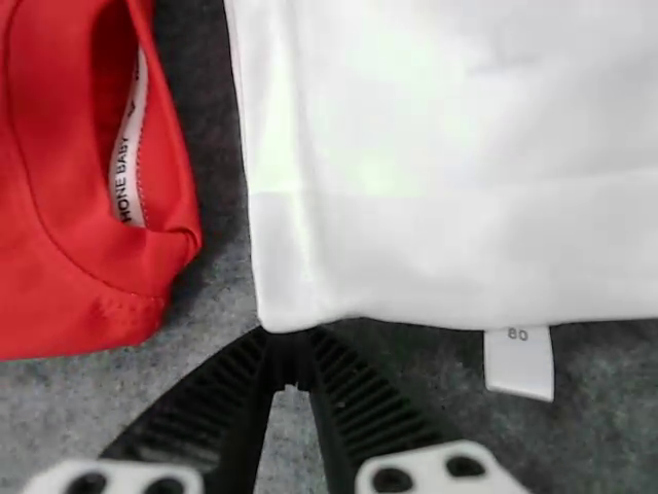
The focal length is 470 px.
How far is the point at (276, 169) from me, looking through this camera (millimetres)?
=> 132 millimetres
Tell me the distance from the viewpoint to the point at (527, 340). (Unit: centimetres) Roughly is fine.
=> 12 centimetres
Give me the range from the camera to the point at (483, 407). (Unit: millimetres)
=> 129 millimetres
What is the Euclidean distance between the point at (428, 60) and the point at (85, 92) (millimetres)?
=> 97 millimetres
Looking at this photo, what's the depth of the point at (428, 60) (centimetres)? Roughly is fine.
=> 14 centimetres
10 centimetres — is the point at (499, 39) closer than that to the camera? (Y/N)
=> N
